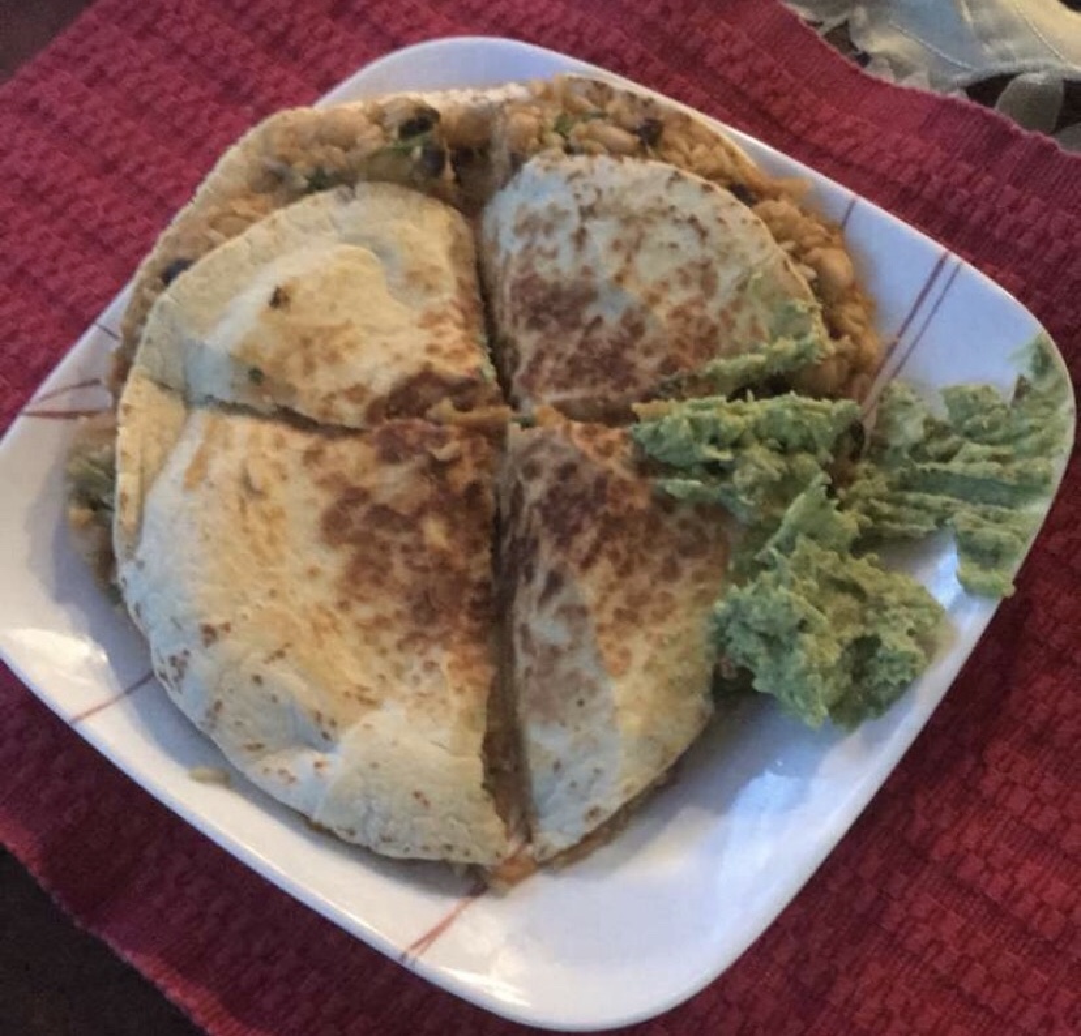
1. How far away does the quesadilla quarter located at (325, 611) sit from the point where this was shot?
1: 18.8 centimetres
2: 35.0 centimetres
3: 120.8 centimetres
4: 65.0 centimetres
4
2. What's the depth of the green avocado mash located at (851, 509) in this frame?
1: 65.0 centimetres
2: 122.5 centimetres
1
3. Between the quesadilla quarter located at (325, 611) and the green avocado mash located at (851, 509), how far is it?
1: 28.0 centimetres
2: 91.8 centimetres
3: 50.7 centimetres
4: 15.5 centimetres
4
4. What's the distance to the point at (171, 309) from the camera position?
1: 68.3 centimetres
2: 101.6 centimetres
1
